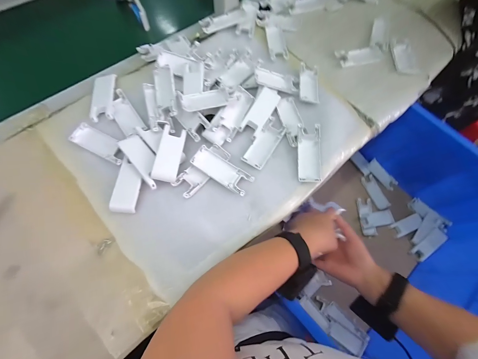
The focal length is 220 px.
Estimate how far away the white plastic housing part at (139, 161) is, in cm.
37.5
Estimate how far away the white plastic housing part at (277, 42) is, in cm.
49.7
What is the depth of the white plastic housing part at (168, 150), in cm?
37.8
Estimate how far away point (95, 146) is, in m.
0.386
